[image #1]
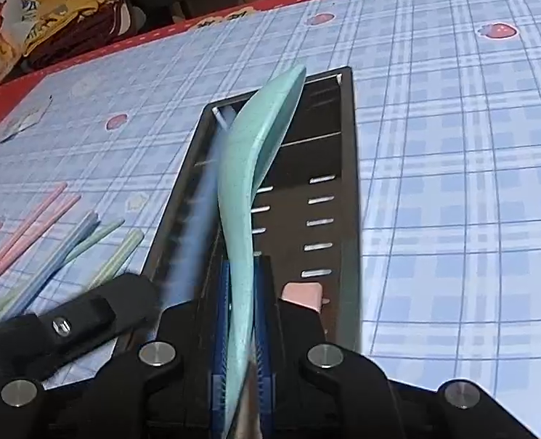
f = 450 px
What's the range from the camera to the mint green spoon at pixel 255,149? 127 millimeters
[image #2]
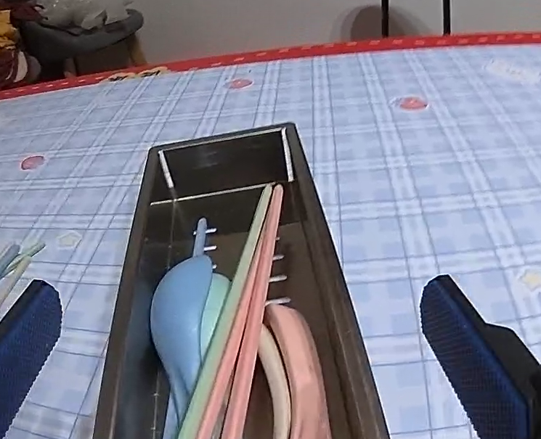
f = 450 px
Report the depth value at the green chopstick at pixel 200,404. 156 millimeters
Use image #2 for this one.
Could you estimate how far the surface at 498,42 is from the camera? 453 millimeters
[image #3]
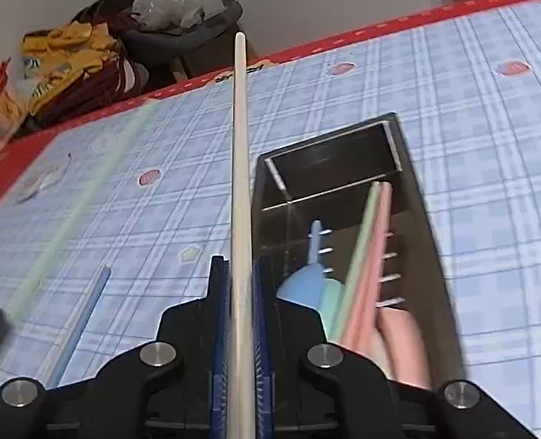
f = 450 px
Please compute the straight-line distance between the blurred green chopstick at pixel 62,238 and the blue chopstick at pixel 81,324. 143 millimeters
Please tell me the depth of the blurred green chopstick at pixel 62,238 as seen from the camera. 415 millimeters
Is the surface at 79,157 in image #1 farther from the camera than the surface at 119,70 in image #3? no
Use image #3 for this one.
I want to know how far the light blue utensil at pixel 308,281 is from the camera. 218 millimeters
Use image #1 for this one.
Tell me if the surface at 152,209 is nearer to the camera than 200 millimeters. no
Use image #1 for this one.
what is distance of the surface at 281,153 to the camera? 280 millimeters
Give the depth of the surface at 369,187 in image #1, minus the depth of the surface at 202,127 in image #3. -234 millimeters
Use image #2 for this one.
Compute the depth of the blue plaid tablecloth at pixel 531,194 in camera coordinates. 254 millimeters
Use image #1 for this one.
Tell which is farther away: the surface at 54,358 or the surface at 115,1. the surface at 115,1
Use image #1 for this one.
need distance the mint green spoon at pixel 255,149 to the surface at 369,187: 121 millimeters
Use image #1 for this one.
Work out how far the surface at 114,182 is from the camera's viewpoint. 334 millimeters
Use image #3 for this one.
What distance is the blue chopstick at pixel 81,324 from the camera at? 305 millimeters
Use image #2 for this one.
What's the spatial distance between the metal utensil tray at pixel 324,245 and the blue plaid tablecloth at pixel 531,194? 158 millimeters
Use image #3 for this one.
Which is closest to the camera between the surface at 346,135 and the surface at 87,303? the surface at 346,135
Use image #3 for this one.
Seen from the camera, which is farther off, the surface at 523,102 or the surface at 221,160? the surface at 221,160
